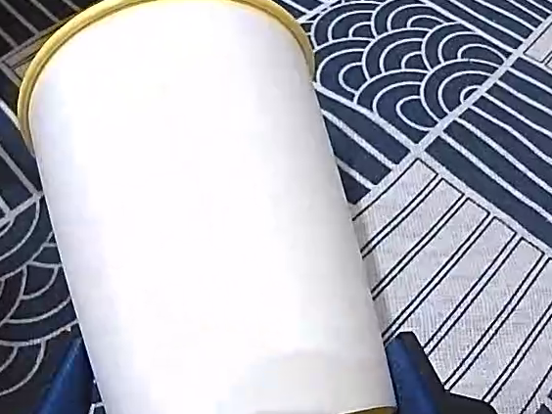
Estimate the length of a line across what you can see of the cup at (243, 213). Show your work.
True size ≈ 5.7 cm
Edges: (63, 264), (341, 186)
Size in pixels = √((341 - 63)² + (264 - 186)²) = 289 px
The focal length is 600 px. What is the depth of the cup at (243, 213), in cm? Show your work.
Depth = focal length · true size / size in pixels = 600 · 5.7 / 289 = 11.8 cm
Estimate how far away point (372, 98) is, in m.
0.201
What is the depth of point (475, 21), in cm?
23.0
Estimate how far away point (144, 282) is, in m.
0.102
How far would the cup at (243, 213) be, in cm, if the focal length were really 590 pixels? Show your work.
Depth = focal length · true size / size in pixels = 590 · 5.7 / 289 = 11.6 cm
